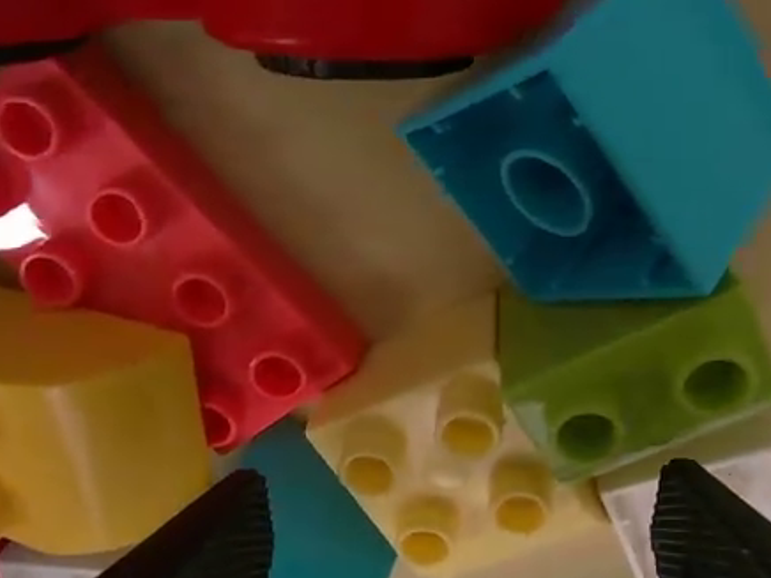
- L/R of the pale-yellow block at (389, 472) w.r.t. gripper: left
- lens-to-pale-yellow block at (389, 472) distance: 10.2 centimeters
